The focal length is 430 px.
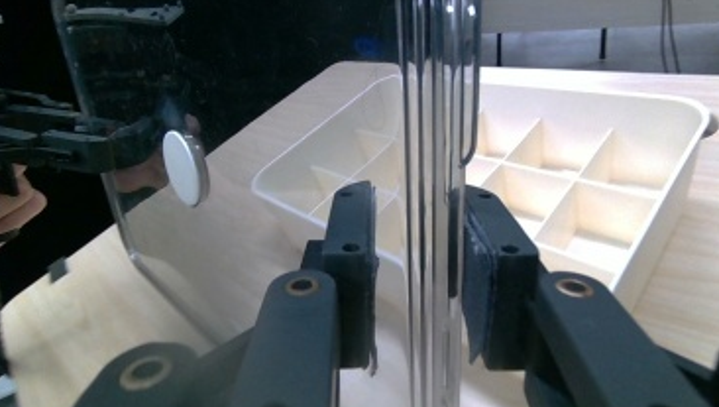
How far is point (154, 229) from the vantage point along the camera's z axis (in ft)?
1.005

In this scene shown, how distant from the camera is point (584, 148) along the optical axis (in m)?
0.330

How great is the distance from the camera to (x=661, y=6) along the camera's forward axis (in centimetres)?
126.3

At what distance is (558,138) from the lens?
34.2 centimetres

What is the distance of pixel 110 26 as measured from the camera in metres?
0.244

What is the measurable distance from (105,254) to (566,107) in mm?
538

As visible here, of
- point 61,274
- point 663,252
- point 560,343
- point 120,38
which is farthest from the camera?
point 61,274

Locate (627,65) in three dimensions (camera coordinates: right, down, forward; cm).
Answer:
(99.9, -51.2, 153.3)

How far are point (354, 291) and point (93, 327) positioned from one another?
459mm

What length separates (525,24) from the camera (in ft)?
5.158

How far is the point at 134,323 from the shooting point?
41.5cm

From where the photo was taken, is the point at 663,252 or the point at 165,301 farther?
the point at 165,301

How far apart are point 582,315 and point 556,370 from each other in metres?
0.010

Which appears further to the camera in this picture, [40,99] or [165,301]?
[165,301]

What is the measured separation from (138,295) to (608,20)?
158.3 cm

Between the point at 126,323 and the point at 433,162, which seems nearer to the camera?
the point at 433,162

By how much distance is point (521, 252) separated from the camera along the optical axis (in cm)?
7.4

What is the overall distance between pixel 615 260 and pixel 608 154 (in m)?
0.083

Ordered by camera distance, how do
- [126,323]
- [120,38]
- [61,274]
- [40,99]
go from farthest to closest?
[61,274]
[126,323]
[40,99]
[120,38]

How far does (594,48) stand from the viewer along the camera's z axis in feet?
5.590

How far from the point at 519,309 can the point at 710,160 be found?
1.124 feet

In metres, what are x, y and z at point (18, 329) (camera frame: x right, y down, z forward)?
(-0.371, 0.137, 0.477)

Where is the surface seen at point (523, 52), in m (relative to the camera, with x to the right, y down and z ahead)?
(0.751, -0.692, 1.903)
